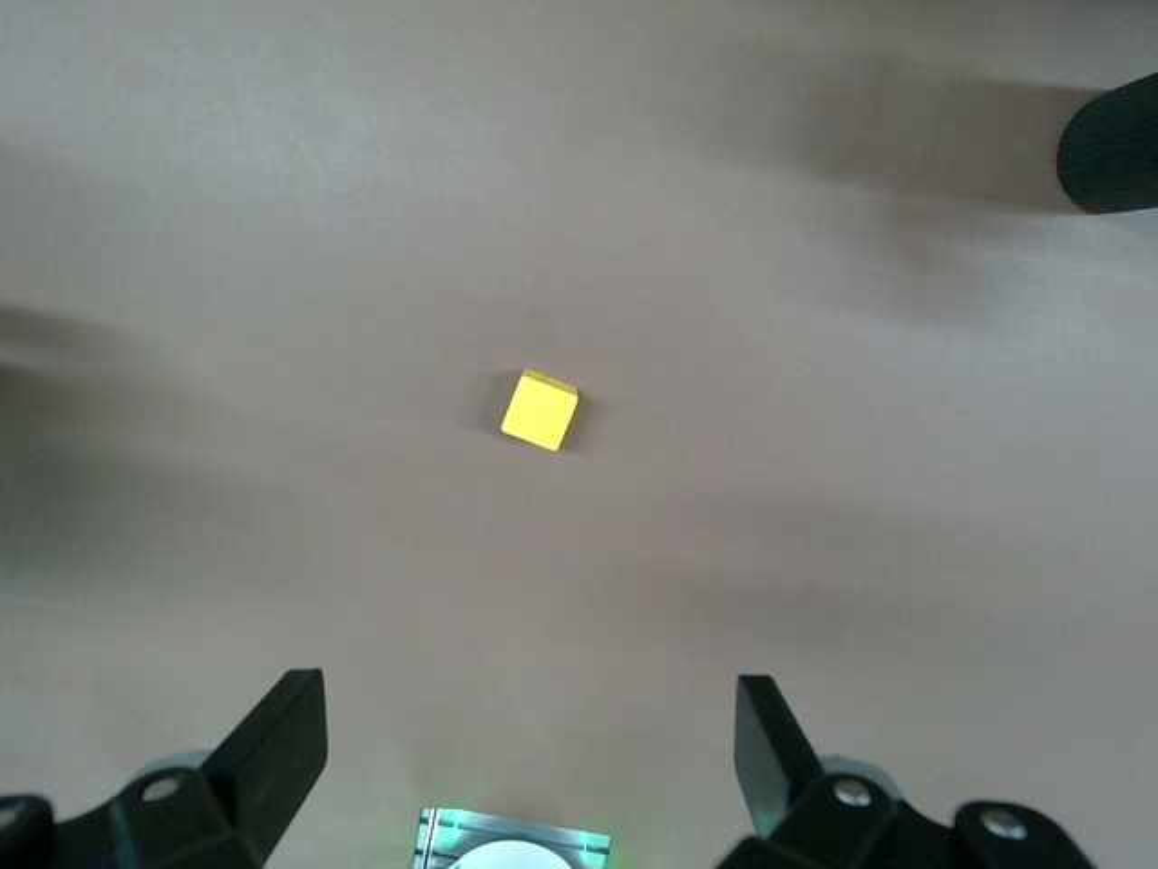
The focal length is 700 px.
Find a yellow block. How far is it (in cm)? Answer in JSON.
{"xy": [540, 411], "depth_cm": 56.9}
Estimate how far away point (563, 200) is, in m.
0.580
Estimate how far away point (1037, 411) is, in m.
0.621
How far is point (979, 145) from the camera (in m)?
0.572
